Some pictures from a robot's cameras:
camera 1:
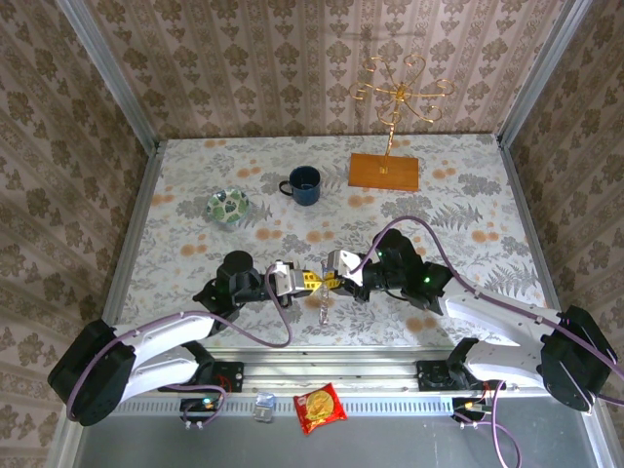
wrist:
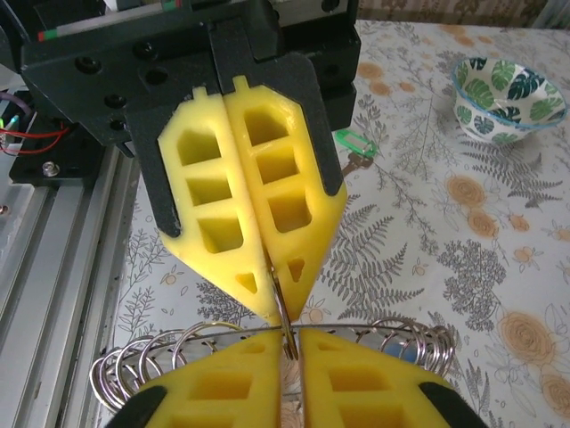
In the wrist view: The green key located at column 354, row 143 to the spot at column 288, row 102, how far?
Roughly 29.6 centimetres
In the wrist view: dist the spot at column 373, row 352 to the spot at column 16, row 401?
Roughly 24.7 centimetres
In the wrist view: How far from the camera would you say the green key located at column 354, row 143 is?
Roughly 37.5 centimetres
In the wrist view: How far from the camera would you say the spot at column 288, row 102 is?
Roughly 9.2 centimetres
